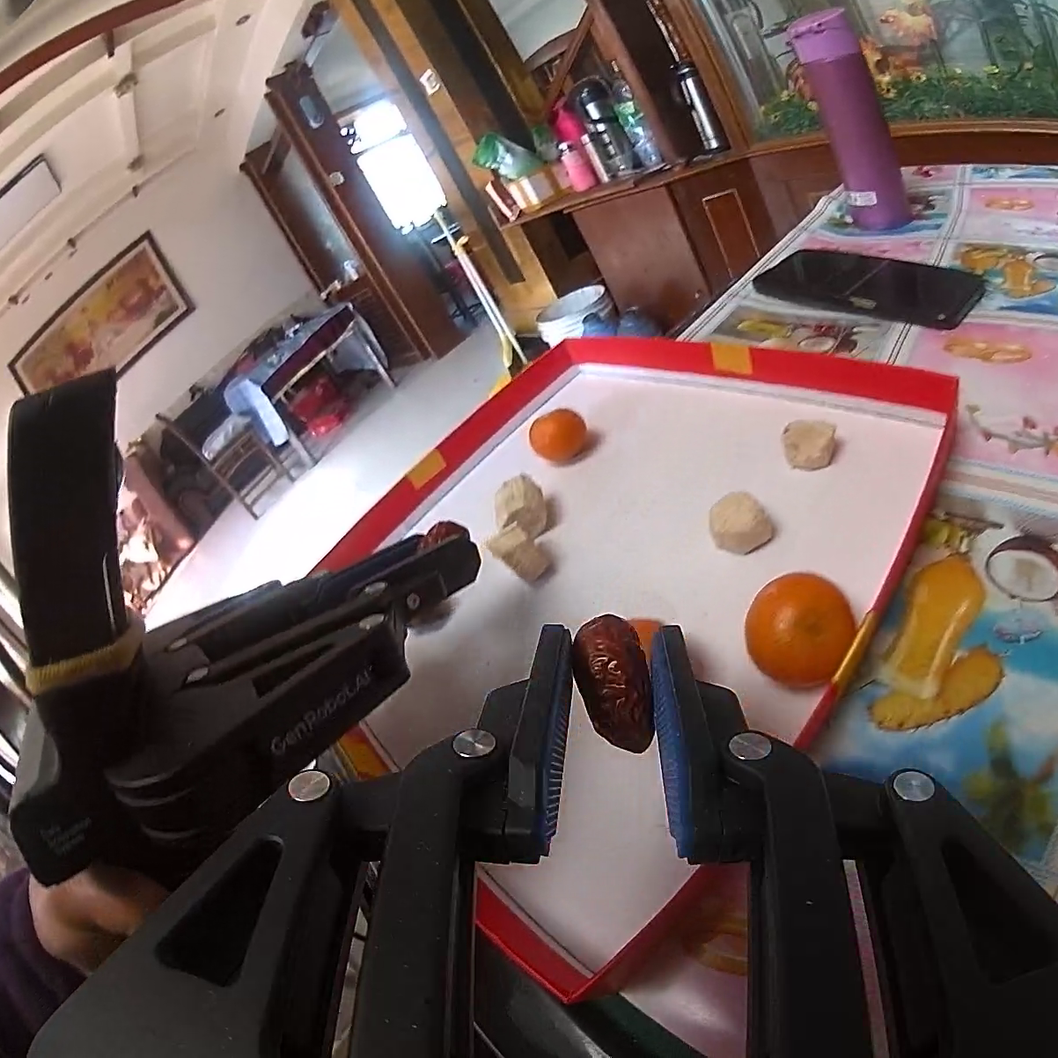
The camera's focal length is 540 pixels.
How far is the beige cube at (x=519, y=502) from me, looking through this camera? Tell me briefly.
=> Approximately 245 millimeters.
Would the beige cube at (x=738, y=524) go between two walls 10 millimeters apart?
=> no
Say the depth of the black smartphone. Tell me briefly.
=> Roughly 282 millimeters.
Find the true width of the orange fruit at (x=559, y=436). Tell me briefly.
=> I'd say 30 millimeters.
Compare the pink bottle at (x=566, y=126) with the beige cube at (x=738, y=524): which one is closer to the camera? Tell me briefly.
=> The beige cube.
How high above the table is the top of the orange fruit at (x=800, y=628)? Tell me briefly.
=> Its top is 33 millimeters up.
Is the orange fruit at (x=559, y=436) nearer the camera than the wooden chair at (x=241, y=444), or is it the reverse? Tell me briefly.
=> The closer one is the orange fruit.
